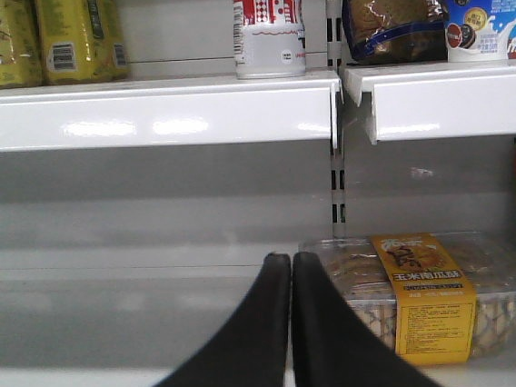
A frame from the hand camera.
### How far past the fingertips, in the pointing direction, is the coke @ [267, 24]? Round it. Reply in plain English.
Projected onto the approach axis, the distance from the fingertips to the coke @ [267, 24] comes to 23 cm.

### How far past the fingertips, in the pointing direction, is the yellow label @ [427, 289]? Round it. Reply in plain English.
Projected onto the approach axis, the distance from the fingertips to the yellow label @ [427, 289] comes to 26 cm.

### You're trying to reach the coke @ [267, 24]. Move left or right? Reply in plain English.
Compared with the jaws, the coke @ [267, 24] is off to the left.

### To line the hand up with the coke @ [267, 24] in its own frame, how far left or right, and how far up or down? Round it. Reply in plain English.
In the gripper's own frame, pointing the fingers straight at the coke @ [267, 24] calls for a shift of 1 cm left and 6 cm up.

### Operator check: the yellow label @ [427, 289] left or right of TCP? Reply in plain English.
Measured against the claw, the yellow label @ [427, 289] lies right.

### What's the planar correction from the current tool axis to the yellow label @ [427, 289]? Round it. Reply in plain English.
In the tool frame, pointing the fingers straight at the yellow label @ [427, 289] calls for a shift of 13 cm right and 19 cm down.

